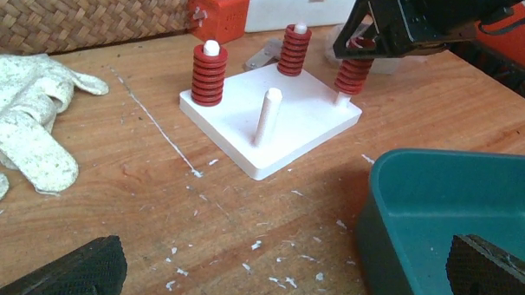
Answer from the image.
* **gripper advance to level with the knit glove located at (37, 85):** 181 mm
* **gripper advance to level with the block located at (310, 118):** 247 mm
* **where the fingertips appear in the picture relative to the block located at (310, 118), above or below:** below
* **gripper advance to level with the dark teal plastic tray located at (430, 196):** 170 mm
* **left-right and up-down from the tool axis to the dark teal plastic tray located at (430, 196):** 125 mm right, 104 mm down
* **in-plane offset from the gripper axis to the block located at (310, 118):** 25 mm right, 64 mm down
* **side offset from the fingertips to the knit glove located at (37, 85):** 197 mm left
